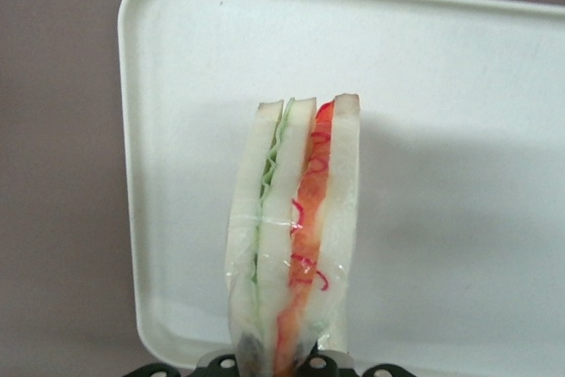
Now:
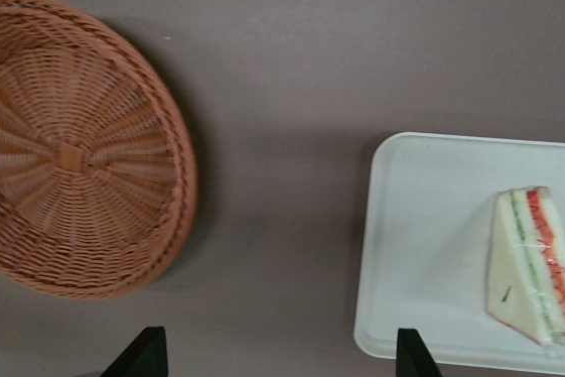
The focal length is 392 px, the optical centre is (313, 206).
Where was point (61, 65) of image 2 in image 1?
out of view
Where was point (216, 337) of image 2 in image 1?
out of view
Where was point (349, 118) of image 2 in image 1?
out of view
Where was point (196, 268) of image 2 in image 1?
out of view
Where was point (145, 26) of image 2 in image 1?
out of view
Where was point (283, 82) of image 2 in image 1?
out of view
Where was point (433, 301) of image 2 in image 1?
hidden
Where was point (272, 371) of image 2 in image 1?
out of view
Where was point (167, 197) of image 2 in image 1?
out of view
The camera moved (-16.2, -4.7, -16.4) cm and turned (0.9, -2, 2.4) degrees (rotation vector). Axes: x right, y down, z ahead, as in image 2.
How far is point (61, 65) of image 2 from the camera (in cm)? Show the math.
In image 1: out of view, so can't triangulate
Depth ≈ 37.8 cm
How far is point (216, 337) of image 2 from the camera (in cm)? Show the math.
In image 1: out of view, so can't triangulate
Depth ≈ 48.7 cm
